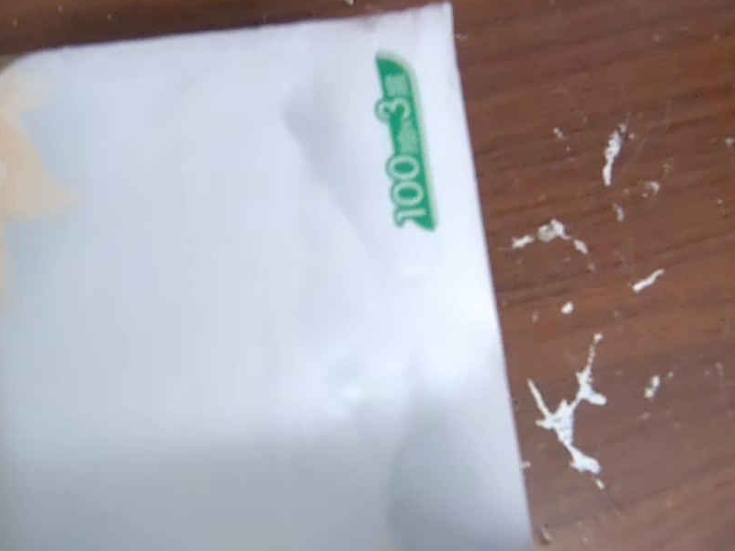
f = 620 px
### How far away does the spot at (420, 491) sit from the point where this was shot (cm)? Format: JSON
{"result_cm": 9.3}

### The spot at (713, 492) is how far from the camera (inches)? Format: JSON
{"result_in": 7.0}

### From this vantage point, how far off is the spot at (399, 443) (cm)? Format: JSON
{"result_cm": 9.3}

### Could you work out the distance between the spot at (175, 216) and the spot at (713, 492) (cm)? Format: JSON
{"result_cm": 15.7}

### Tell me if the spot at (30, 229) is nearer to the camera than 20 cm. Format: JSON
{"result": true}

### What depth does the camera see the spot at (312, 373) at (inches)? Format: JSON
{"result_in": 3.6}

